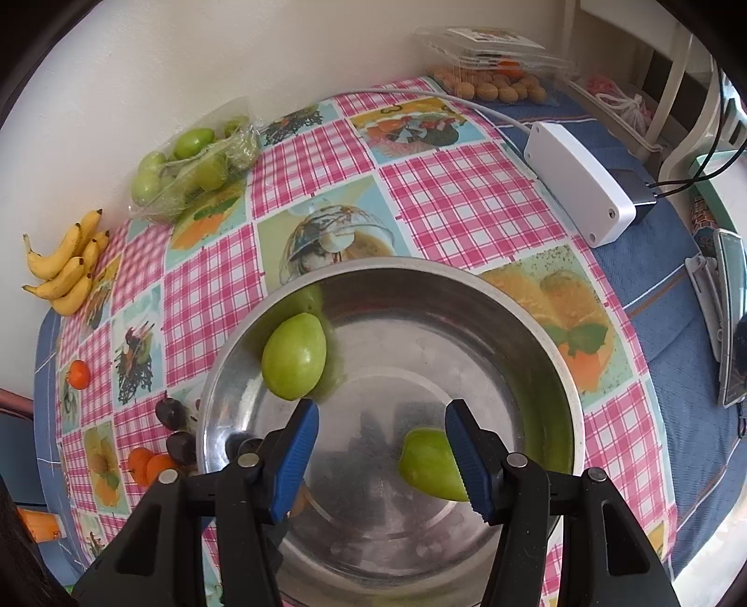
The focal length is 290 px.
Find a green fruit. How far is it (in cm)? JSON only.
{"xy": [294, 355], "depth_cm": 15.7}
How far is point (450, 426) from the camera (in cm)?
10.1
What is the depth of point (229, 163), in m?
0.240
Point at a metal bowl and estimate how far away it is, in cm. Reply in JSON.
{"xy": [419, 334], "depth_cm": 18.0}
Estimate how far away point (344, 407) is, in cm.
17.8
